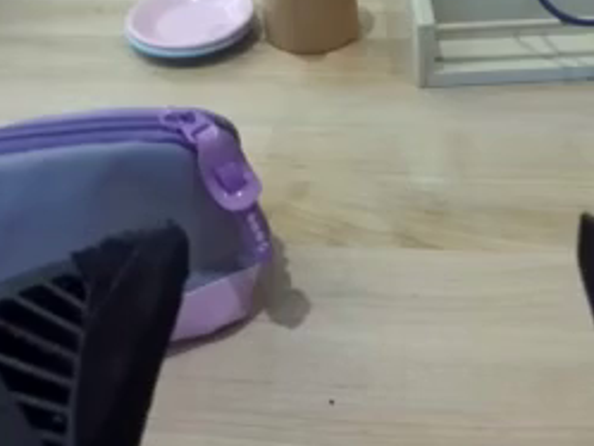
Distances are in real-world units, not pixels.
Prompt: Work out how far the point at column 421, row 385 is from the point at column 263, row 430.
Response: 0.063 meters

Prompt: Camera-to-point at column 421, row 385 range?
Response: 0.346 meters

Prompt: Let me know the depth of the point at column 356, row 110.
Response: 0.483 meters

